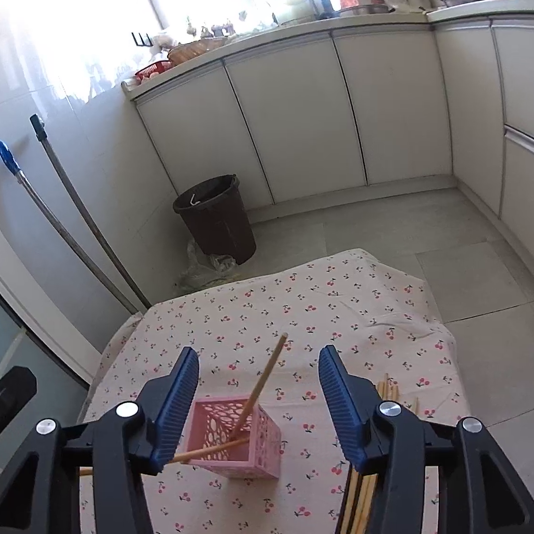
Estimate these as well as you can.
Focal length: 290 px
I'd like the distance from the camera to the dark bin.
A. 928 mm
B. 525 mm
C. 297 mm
A.
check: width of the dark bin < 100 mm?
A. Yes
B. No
B.
